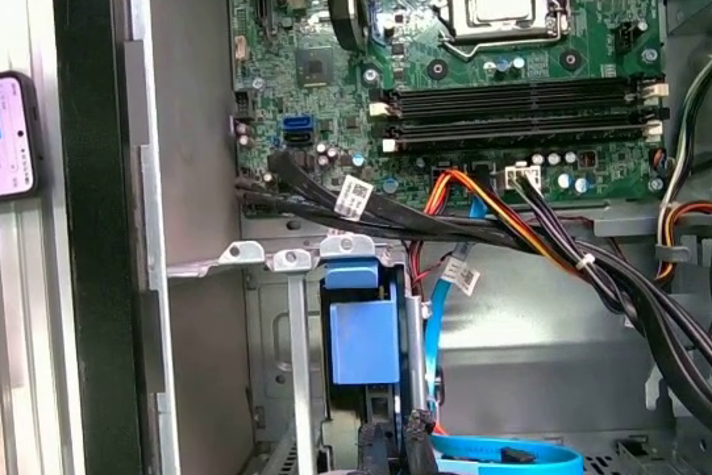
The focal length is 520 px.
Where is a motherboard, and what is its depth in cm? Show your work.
Pixel: (407, 50)
Endpoints: (234, 63), (661, 63)
Apparent size = 661 - 234 = 427 px
Physical size ~ 24.2 cm
Depth = focal length * physical size / apparent size = 520 * 24.2 / 427 = 29.5 cm
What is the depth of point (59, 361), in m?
0.34
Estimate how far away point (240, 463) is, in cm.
28.2
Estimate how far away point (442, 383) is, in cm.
30.7
